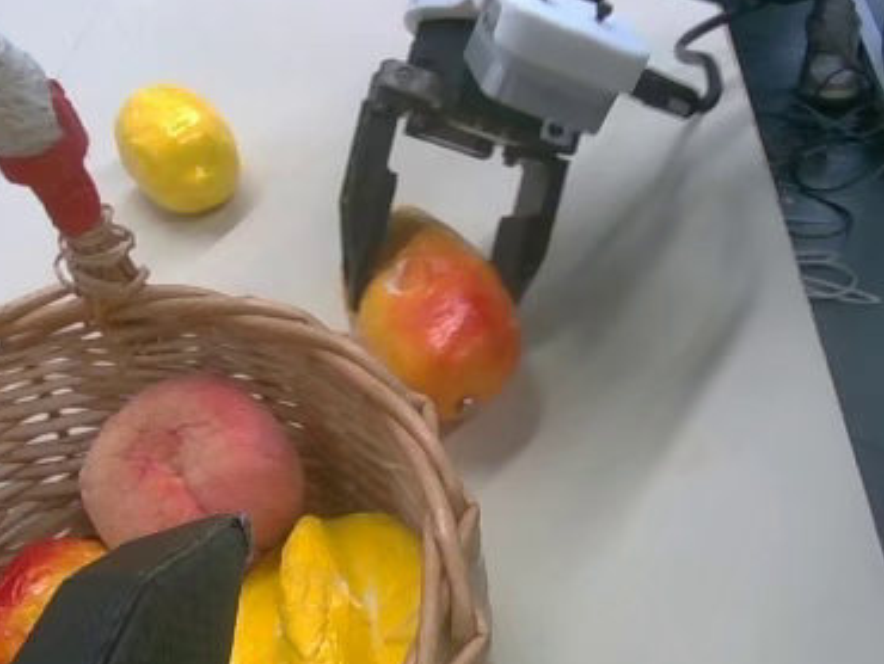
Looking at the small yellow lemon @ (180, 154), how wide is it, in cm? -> 6.4 cm.
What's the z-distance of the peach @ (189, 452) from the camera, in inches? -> 10.6 in.
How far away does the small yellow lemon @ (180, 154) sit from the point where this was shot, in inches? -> 17.2 in.
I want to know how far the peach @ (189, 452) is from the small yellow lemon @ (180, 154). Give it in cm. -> 22.7 cm.
